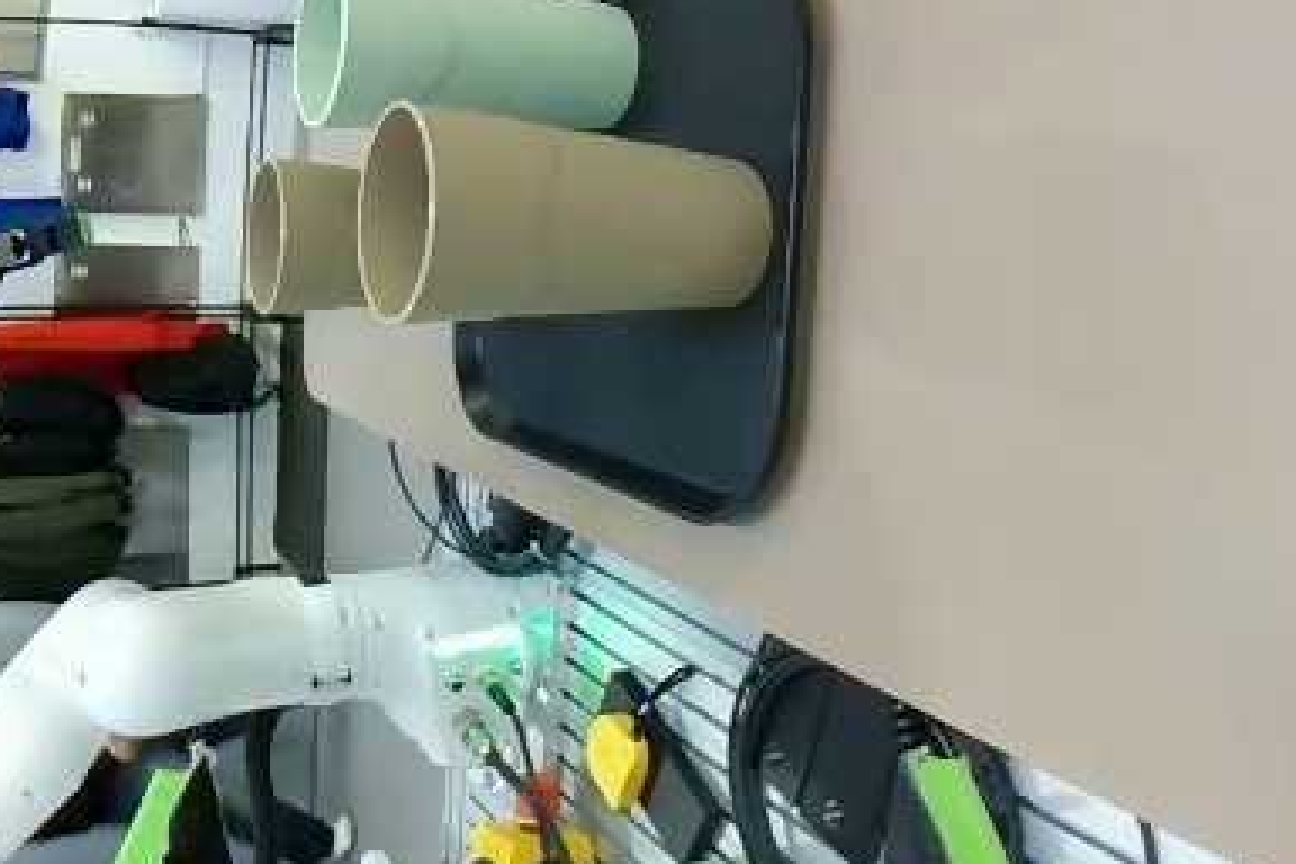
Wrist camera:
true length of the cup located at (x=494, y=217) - 0.172 metres
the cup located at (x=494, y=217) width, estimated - 0.070 metres
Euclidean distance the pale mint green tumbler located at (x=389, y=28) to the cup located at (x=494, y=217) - 0.141 metres
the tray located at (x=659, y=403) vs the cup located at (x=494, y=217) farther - the tray
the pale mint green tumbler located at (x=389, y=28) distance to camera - 0.518 metres
